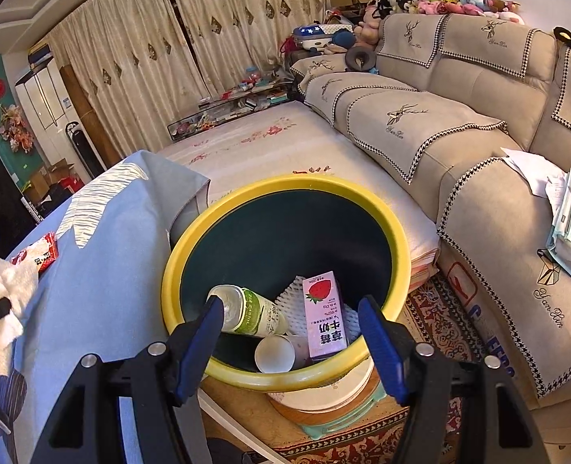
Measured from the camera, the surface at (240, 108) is 216.2cm away.
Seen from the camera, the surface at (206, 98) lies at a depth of 233.2cm.
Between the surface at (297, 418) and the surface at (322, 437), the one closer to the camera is the surface at (297, 418).
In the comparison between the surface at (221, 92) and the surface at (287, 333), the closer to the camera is the surface at (287, 333).
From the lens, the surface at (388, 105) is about 90.8cm away.
